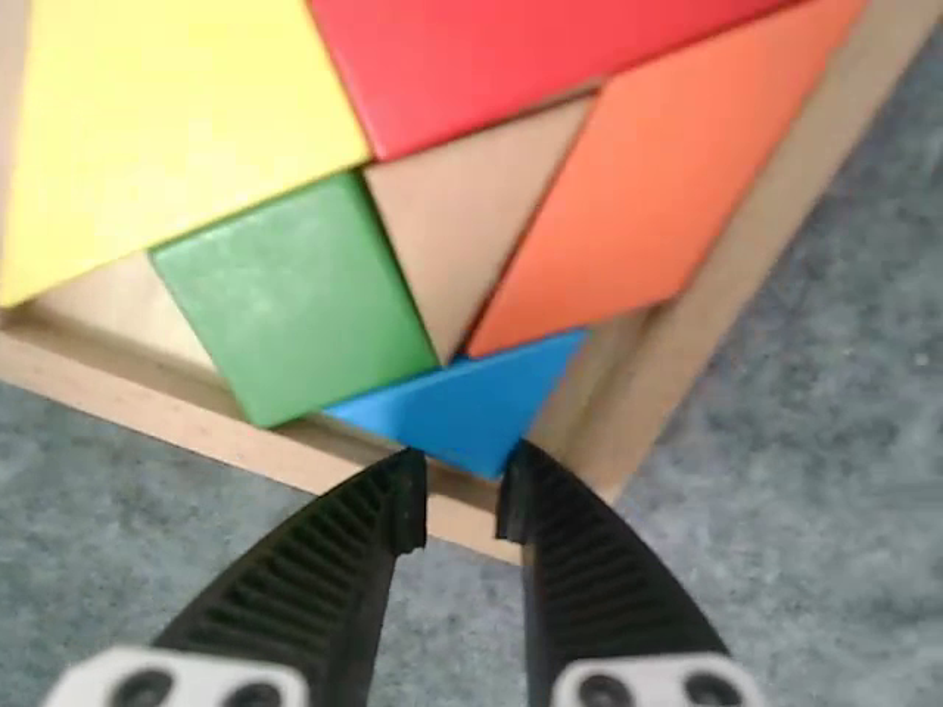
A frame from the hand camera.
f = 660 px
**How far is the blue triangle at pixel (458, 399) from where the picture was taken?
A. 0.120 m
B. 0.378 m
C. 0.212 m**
A

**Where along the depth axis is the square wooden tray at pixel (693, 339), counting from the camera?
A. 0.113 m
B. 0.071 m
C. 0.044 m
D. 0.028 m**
A

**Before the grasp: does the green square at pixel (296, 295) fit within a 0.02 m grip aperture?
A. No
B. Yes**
A

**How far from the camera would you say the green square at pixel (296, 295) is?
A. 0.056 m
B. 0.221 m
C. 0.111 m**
C

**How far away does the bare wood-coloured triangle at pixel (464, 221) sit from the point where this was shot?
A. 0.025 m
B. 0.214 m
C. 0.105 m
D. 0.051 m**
C

